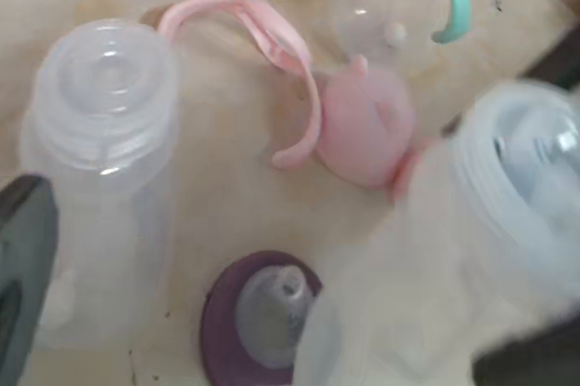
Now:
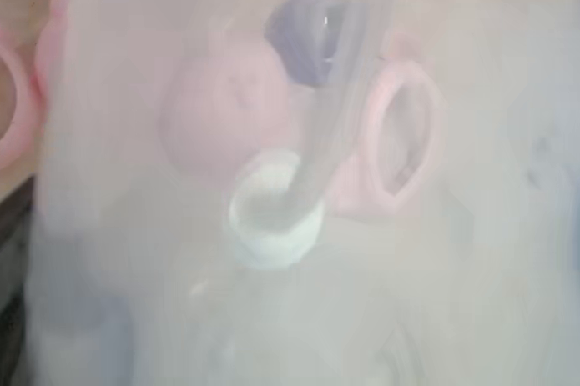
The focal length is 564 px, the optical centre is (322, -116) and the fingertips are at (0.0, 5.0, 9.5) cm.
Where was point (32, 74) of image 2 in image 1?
[322, 108]
